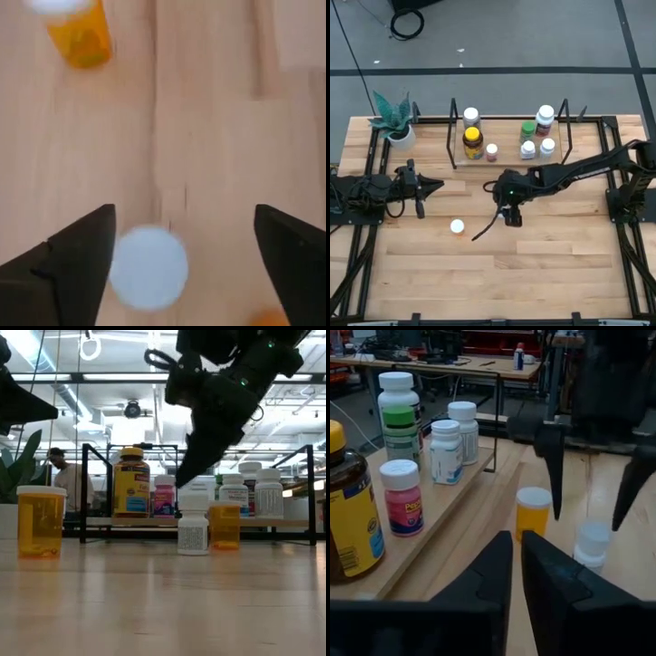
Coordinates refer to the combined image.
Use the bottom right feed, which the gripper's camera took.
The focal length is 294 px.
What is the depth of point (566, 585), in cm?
6.6
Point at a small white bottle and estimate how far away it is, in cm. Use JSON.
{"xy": [592, 544], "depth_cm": 30.1}
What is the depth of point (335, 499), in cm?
22.5
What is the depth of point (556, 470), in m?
0.287
